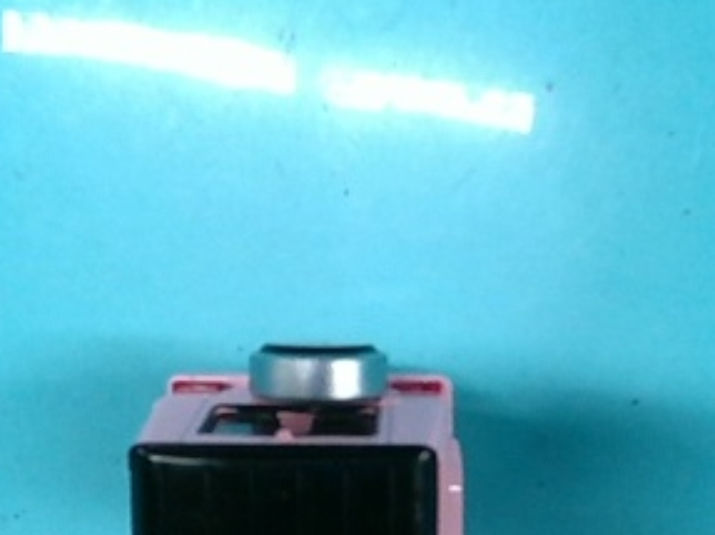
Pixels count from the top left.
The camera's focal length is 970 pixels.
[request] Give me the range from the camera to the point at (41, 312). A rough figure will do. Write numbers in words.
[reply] Twenty centimetres.
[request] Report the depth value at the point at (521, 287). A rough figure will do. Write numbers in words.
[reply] Twenty centimetres.
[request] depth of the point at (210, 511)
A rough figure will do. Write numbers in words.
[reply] Thirteen centimetres.
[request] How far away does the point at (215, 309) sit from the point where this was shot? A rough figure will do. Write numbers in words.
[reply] Twenty centimetres.
